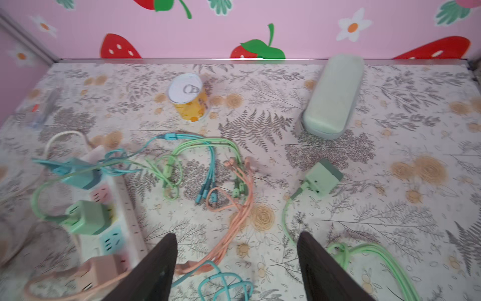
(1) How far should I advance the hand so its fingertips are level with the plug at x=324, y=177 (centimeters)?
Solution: 15.3 centimetres
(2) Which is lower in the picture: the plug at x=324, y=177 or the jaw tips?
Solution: the jaw tips
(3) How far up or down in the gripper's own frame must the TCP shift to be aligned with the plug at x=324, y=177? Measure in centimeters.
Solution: down 7.1 centimetres
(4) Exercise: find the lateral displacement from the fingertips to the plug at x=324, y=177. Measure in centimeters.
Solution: right 14.0 centimetres
